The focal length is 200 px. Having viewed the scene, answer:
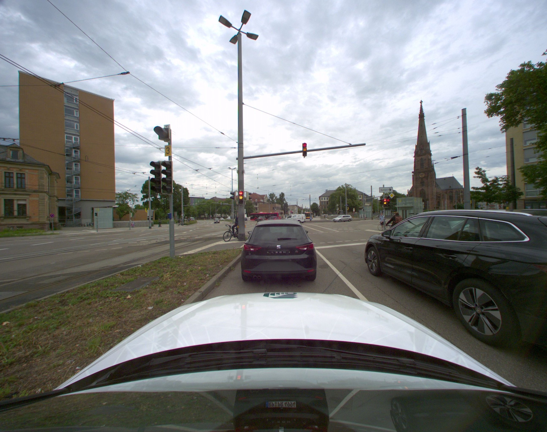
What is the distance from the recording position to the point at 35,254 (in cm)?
1041

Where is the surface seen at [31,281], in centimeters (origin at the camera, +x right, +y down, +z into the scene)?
(-658, 176, 547)

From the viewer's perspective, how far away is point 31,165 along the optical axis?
107 feet

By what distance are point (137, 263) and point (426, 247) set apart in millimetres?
8551

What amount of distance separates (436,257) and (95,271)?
29.2ft

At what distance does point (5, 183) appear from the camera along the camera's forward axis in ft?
102

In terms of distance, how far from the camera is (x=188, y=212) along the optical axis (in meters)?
63.2

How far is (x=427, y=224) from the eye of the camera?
3.61 meters

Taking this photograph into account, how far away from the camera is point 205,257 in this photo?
7361 mm

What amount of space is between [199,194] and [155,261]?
2735 centimetres

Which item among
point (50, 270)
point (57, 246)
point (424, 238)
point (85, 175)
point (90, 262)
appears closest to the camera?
point (424, 238)

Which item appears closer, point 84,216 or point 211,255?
point 211,255

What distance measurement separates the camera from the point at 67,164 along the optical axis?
5363cm

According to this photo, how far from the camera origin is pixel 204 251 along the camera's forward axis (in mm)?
9137

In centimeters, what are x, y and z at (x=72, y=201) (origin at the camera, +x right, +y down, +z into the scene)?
(-5413, -343, 5409)

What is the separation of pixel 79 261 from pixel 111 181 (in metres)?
69.1

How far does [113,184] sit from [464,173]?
3124 inches

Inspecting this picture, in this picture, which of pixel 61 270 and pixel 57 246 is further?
pixel 57 246

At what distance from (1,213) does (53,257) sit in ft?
124

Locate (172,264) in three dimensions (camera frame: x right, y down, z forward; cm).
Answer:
(-325, 152, 633)

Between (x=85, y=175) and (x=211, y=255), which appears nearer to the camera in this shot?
(x=211, y=255)

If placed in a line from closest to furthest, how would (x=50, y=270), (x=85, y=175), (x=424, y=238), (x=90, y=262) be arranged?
(x=424, y=238) → (x=50, y=270) → (x=90, y=262) → (x=85, y=175)

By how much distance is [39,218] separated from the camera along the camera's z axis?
33213 millimetres
